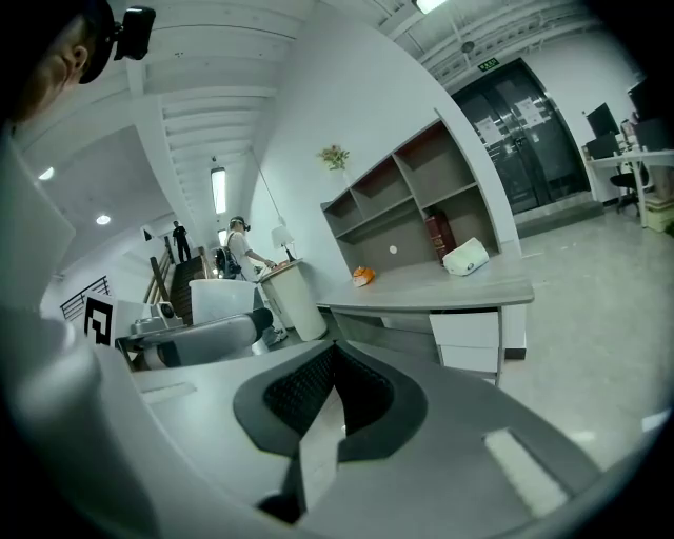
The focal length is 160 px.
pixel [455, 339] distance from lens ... 41.3 cm.
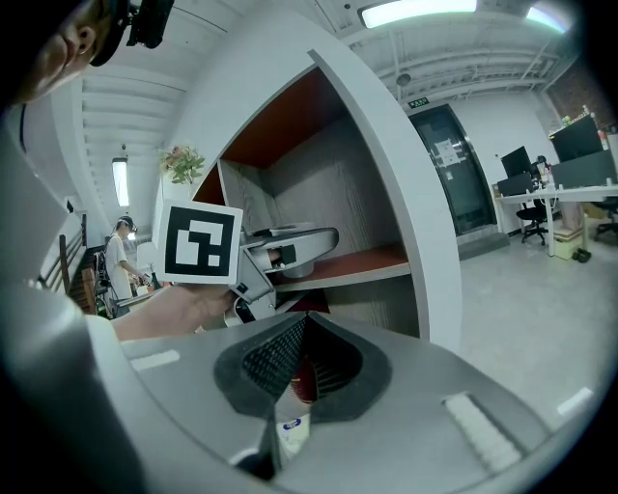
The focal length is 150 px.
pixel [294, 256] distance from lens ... 16.0 cm.
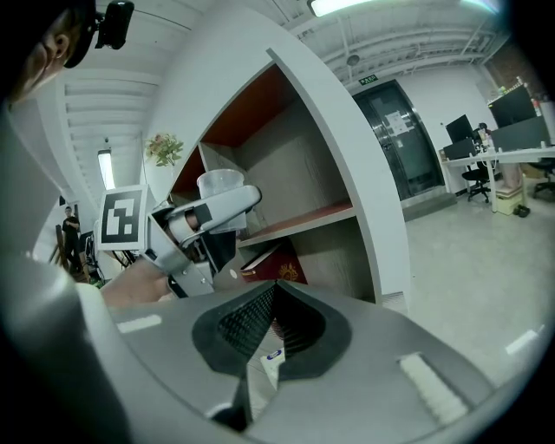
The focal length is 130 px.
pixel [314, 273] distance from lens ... 35.8 cm.
